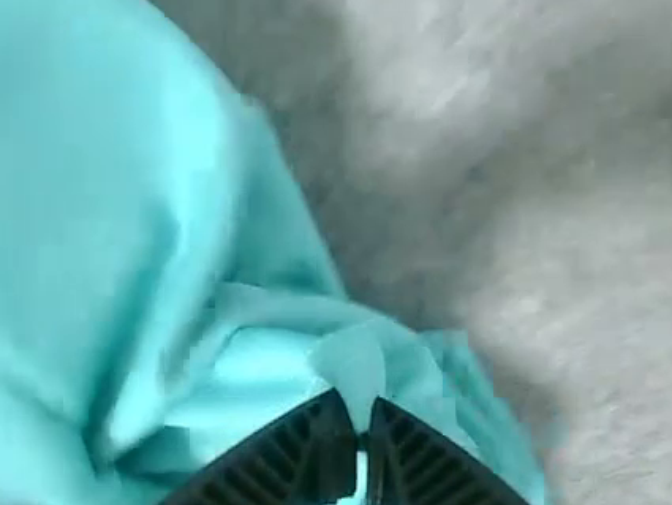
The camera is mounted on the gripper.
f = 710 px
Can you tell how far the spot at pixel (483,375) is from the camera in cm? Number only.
19.4

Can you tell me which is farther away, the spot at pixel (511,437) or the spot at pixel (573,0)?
spot at pixel (511,437)

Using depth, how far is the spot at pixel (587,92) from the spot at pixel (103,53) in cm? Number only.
10.6

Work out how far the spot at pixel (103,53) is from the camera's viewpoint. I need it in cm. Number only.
14.8

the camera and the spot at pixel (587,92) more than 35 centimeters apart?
No.

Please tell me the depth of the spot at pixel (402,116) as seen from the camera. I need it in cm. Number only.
17.6

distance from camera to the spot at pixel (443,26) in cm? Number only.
16.7

